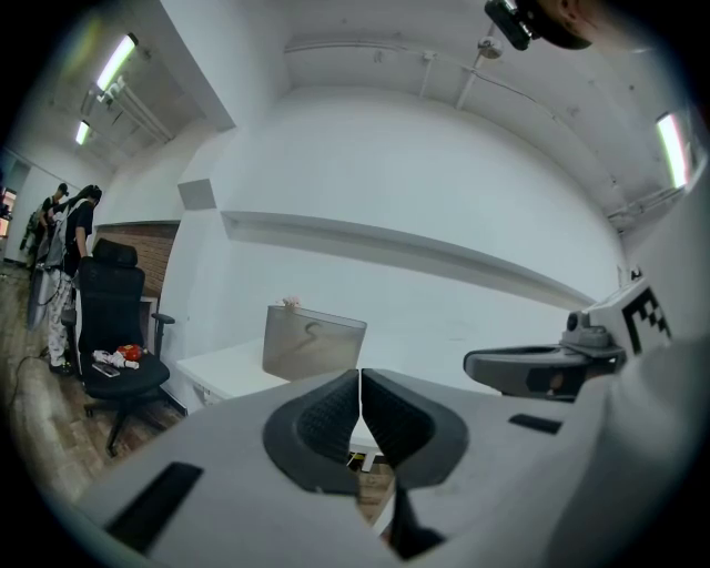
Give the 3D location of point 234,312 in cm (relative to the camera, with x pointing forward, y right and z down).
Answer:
(96.7, -81.3, 19.2)

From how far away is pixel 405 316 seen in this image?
93.2cm

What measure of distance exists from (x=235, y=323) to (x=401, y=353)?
1.07 m

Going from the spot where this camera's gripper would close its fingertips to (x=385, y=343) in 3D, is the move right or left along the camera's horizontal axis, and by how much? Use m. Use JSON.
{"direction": "right", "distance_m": 0.158}

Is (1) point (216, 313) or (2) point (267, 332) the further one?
(1) point (216, 313)

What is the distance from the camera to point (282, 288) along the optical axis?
97.2 cm

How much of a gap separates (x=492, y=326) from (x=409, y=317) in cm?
59.0

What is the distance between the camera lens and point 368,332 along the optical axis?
0.93 m

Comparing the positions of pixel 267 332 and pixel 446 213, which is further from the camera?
pixel 446 213

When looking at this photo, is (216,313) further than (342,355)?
Yes

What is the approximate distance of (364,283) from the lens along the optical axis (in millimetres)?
960

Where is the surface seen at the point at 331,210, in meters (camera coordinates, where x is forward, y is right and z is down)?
(0.858, -0.137, -0.399)

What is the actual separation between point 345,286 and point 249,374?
25.38 inches

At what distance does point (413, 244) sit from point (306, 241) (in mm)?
650

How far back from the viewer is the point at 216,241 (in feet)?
3.03

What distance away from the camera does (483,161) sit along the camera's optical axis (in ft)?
3.00

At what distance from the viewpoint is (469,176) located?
889mm

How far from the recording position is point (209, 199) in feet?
2.69

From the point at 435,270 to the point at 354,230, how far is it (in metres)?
0.54

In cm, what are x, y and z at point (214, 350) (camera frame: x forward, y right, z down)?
(93.7, -101.1, 47.4)

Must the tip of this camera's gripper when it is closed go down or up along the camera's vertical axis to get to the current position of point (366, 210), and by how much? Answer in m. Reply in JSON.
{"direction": "up", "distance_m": 0.448}

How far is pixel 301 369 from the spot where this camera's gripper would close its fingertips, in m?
0.51

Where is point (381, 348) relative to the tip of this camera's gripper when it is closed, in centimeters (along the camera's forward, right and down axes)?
(80.6, 13.3, 32.1)

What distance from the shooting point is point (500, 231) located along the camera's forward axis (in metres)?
0.83

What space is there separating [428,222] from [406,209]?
14.1cm
